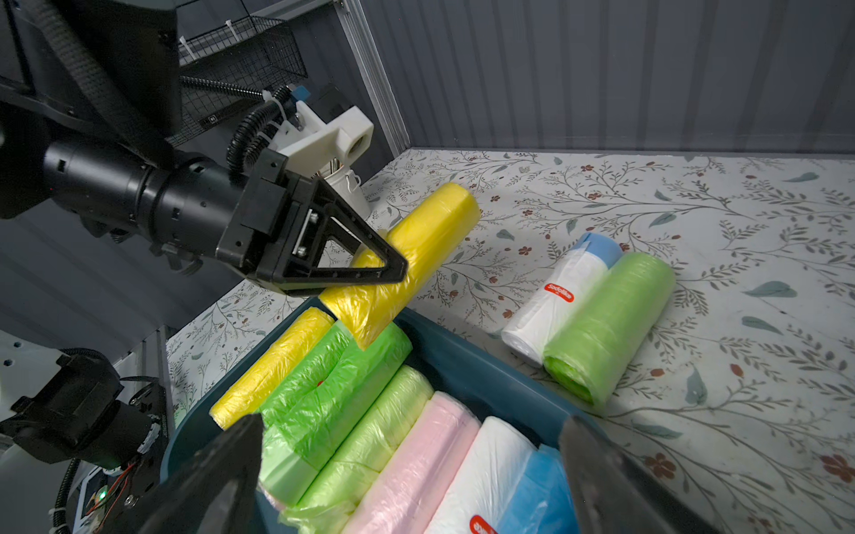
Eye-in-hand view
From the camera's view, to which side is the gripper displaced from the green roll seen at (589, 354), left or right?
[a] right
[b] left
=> [b] left
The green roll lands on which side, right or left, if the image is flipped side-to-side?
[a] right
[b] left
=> [b] left
